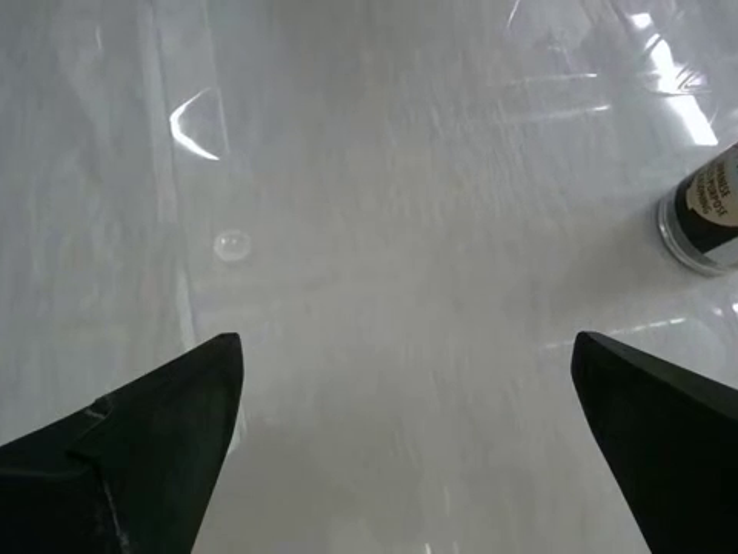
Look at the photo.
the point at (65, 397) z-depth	0.202 m
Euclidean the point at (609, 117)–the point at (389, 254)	0.169 m
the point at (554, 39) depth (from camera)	0.316 m
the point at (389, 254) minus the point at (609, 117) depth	-0.054 m
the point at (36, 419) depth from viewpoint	0.198 m
